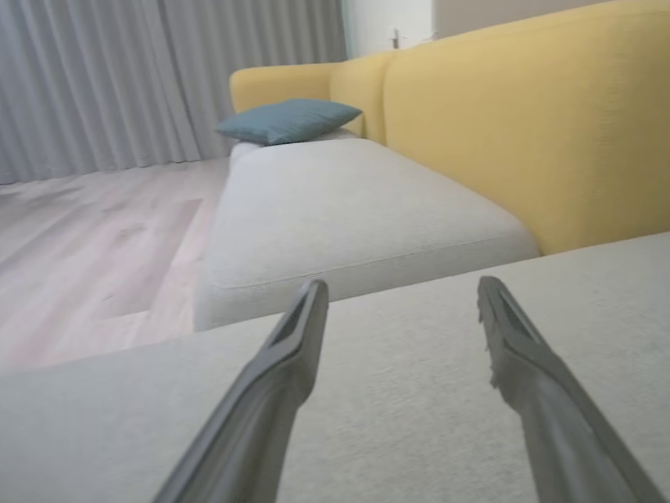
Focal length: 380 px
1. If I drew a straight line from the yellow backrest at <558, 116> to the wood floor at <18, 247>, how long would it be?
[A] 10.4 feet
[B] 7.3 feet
B
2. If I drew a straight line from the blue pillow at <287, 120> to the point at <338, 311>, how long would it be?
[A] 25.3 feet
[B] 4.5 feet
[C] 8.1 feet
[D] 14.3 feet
B
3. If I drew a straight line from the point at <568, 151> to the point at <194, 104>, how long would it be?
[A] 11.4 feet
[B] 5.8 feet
A
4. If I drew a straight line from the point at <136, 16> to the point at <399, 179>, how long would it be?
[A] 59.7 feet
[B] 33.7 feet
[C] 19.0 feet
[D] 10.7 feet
D
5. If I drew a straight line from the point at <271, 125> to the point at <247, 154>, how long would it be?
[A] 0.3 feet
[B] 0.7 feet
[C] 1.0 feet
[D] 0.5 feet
B
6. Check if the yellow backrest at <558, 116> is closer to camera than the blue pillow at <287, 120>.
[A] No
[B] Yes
B
